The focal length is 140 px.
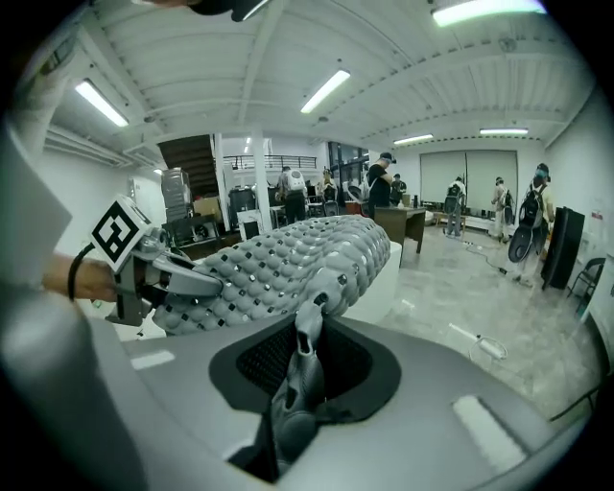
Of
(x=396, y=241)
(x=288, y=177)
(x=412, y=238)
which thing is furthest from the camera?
(x=288, y=177)

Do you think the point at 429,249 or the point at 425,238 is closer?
the point at 429,249

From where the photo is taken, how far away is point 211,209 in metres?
2.573

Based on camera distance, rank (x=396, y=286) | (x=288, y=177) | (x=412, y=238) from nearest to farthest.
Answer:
1. (x=396, y=286)
2. (x=412, y=238)
3. (x=288, y=177)

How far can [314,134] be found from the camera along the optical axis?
3366mm

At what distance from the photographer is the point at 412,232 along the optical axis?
2.087 m

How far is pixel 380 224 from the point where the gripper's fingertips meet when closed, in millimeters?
1997

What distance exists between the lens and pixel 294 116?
2.619 meters

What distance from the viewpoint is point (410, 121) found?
8.413ft

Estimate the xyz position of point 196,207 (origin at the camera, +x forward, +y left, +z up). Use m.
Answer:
(2.433, 2.296, 0.690)

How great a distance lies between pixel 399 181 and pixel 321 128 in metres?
3.298

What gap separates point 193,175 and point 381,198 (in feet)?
15.164

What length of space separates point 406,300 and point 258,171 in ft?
11.167

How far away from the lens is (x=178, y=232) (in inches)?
92.86

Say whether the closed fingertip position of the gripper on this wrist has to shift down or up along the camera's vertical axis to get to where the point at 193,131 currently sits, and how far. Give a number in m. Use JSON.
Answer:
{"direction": "up", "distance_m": 2.316}

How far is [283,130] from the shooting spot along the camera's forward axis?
2.980m

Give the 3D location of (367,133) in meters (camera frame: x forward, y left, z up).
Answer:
(3.648, -1.770, 3.315)

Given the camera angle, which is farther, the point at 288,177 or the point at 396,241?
the point at 288,177

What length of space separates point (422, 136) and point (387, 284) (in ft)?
13.774

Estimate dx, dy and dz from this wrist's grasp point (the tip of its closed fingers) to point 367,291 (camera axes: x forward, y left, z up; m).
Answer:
(0.676, -0.343, -0.234)

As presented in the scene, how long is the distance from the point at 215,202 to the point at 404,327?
346.4 cm

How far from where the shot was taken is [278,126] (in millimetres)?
2843

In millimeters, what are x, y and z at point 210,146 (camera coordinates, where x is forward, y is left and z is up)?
(2741, 2437, 2345)

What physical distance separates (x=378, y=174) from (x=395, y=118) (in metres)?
2.468

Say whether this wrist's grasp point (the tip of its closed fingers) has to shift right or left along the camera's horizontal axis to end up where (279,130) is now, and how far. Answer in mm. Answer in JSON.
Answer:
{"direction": "left", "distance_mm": 729}

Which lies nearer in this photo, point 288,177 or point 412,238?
point 412,238

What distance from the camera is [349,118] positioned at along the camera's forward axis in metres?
2.781
